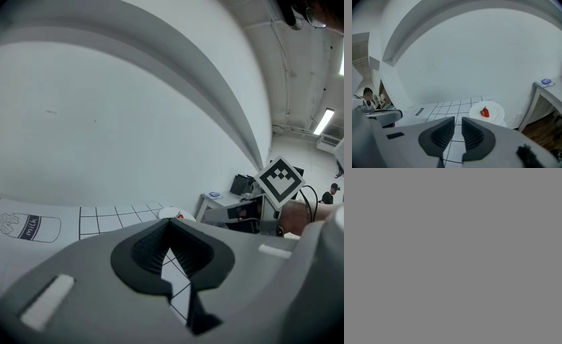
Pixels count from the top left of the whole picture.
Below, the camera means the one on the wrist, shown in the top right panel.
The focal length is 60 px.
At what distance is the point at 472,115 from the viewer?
0.752ft

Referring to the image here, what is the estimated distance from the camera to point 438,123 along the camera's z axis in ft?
0.254

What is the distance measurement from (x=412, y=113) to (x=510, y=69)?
0.789 metres

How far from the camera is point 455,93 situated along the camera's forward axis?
0.473 m

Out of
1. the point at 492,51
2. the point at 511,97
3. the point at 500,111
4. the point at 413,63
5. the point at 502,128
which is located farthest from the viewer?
the point at 413,63

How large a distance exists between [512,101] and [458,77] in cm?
49.0

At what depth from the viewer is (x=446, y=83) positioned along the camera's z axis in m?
0.461

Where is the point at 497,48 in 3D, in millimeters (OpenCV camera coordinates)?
(240, -215, 281)

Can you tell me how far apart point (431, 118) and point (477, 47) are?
0.499 meters

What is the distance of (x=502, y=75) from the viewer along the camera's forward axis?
326mm

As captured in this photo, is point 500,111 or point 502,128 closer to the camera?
point 502,128

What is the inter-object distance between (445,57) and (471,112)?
1.231ft

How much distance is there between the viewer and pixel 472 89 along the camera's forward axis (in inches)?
16.48

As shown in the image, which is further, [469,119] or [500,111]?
[500,111]

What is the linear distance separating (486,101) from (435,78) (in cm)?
41.0

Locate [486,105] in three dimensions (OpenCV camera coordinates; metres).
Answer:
(0.146, 0.107, 0.256)

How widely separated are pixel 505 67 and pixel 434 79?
53.1 cm

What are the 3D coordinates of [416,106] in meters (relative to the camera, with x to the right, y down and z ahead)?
(-0.383, 0.210, 0.470)

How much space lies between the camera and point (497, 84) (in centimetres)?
35.4

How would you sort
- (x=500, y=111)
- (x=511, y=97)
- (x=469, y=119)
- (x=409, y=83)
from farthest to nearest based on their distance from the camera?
(x=409, y=83) → (x=511, y=97) → (x=500, y=111) → (x=469, y=119)

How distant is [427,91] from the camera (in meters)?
0.565

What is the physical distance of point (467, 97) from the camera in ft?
1.496

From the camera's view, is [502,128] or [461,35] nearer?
[502,128]
